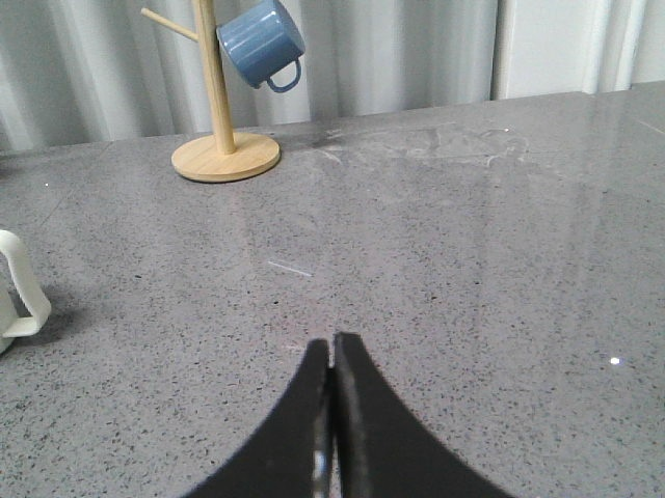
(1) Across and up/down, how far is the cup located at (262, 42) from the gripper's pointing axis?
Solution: left by 67 mm; up by 75 mm
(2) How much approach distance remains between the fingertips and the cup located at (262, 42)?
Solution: 438 mm
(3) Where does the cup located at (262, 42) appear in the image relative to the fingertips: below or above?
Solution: above
